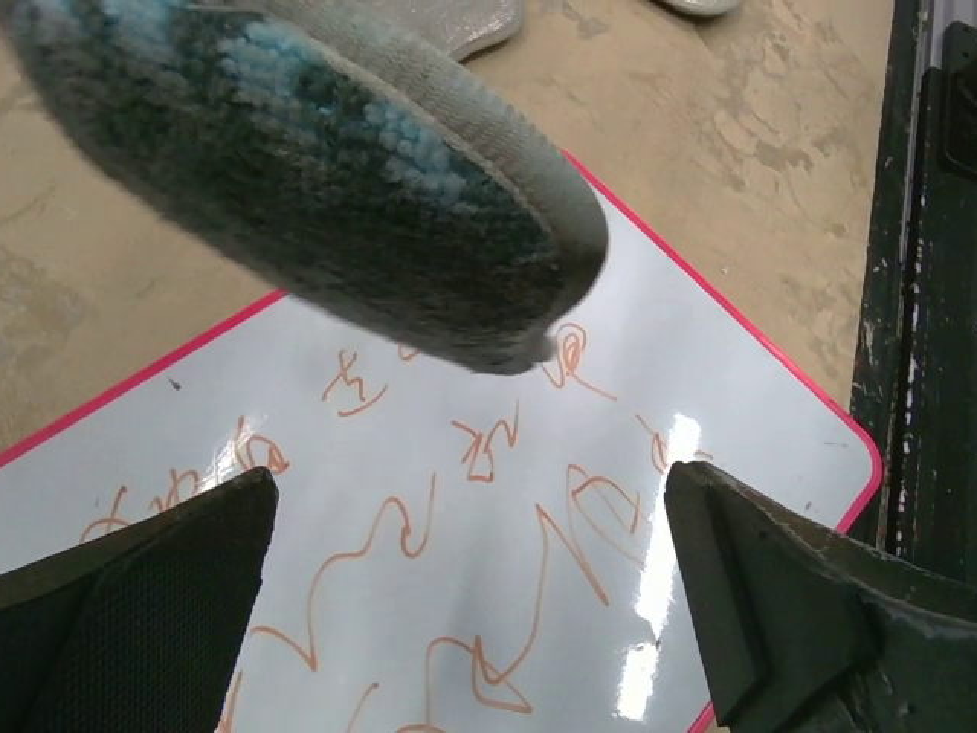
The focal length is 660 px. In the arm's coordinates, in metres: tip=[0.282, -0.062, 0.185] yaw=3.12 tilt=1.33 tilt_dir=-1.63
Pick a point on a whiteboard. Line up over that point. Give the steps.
Whiteboard: at (472, 610)
Going straight down, the gripper lands at: (481, 479)
Error right in the picture ≈ 0.019 m
Error up in the picture ≈ -0.005 m
Picture right, in the arm's axes = (cos(yaw), sin(yaw)) = (cos(3.12), sin(3.12)) = (-1.000, 0.022)
Picture up, in the arm's axes = (-sin(yaw), cos(yaw)) = (-0.022, -1.000)
Move = error right × picture right + error up × picture up = 0.019 × (-1.000, 0.022) + (-0.005) × (-0.022, -1.000) = (-0.019, 0.005) m
Target = tip + move = (0.282, -0.062) + (-0.019, 0.005) = (0.263, -0.057) m
Length of the move = √((-0.019)² + 0.005²) = 0.01965 m
Lined up before the move (within 0.02 m)? 0.01965 < 0.02, so yes
